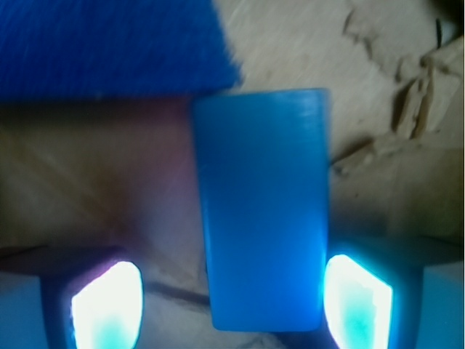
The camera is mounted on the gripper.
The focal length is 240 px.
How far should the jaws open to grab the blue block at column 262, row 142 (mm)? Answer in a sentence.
To grasp the blue block at column 262, row 142, the gripper must open about 31 millimetres.
